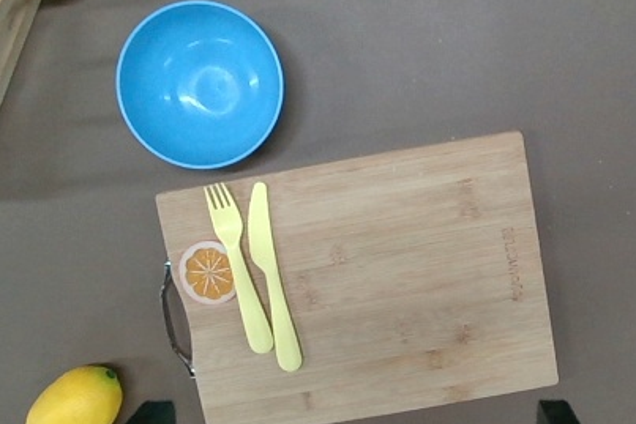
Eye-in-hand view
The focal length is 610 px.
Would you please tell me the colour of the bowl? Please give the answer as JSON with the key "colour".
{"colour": "blue"}
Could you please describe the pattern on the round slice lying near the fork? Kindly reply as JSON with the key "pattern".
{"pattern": "citrus segments radiating from the centre, with a pale rim"}
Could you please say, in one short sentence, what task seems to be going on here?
The gripper seems to be about to pick up or arrange the toy-like kitchen items on and around the board.
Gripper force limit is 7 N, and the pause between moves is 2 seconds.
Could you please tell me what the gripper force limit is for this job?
It is 7 N.
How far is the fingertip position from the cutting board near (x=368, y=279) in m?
I'd put it at 0.387 meters.
